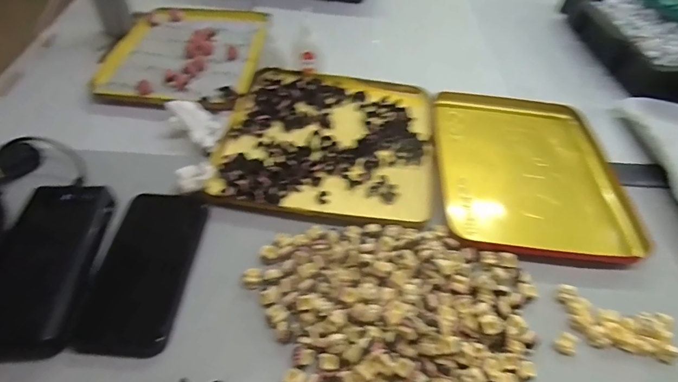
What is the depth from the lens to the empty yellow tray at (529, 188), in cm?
47.8
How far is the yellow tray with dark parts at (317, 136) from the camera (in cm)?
48.6
